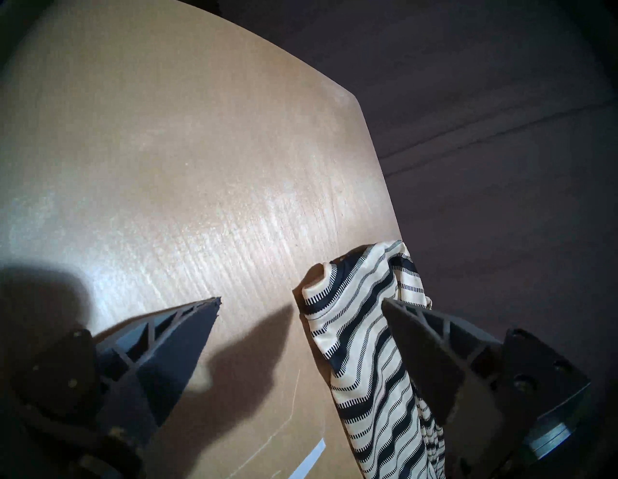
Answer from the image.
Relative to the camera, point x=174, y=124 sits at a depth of 4.8 in.
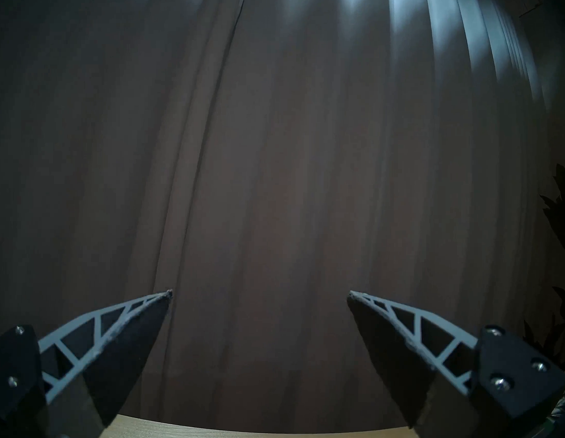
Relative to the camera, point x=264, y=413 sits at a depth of 29.6 in.
